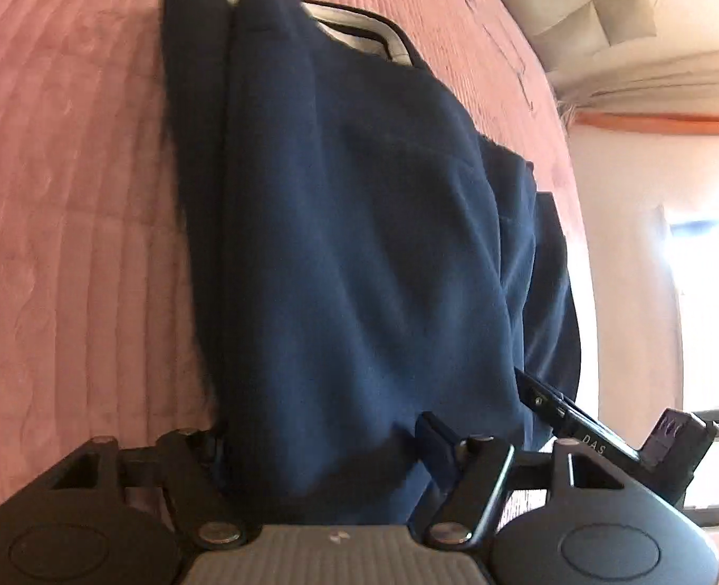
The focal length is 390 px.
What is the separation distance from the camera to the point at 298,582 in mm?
47

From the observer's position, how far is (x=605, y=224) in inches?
59.69

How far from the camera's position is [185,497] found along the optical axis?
0.064 meters

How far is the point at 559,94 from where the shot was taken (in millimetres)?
1653

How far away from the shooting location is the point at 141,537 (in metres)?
0.050

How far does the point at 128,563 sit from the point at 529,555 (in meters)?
0.066

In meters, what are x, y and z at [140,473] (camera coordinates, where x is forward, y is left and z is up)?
(0.073, 0.050, -0.041)

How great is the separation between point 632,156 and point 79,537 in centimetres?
205.4

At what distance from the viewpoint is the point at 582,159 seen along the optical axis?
5.313 ft

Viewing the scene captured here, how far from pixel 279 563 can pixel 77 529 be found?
3.8cm

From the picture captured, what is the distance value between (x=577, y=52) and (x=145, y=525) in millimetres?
1779

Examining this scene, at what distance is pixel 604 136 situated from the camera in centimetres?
153.6

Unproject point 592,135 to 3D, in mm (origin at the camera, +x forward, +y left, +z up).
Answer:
(1581, -1162, 787)

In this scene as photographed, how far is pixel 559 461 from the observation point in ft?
0.259

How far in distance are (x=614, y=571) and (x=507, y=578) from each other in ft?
0.066

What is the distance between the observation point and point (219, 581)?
0.147 feet

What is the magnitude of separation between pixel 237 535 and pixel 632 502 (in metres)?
0.079

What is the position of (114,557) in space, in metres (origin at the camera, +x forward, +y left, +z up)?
(0.044, 0.040, -0.043)
